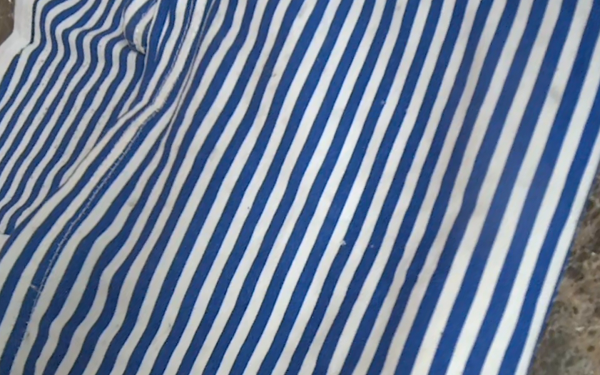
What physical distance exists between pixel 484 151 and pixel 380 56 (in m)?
0.058

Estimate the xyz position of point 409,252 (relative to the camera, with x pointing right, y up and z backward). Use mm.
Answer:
(40, -23, -177)

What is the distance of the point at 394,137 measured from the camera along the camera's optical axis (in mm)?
196

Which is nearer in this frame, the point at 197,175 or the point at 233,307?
the point at 233,307

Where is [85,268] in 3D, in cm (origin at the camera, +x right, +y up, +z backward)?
(-9.3, -3.3, -20.1)

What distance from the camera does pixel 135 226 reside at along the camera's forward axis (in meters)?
0.204

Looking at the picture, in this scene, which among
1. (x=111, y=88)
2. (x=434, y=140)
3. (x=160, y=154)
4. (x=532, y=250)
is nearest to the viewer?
(x=532, y=250)

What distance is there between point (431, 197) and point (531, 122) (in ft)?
0.138

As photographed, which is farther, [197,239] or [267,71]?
[267,71]

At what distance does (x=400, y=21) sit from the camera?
0.213 meters

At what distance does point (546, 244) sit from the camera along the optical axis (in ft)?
0.550

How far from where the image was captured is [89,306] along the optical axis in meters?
0.195

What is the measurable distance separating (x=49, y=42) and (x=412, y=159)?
0.670 ft

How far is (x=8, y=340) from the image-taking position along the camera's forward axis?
196 millimetres

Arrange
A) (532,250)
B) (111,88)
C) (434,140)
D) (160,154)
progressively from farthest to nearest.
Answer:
(111,88)
(160,154)
(434,140)
(532,250)

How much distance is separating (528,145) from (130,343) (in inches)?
6.59

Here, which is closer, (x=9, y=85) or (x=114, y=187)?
(x=114, y=187)

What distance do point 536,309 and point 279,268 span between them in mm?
92

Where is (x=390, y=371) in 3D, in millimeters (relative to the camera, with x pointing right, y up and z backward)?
(31, -61, -161)

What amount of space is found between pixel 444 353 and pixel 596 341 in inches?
2.00

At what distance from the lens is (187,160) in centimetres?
21.0

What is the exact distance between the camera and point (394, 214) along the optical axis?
18.5 cm

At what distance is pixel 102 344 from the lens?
0.618 feet
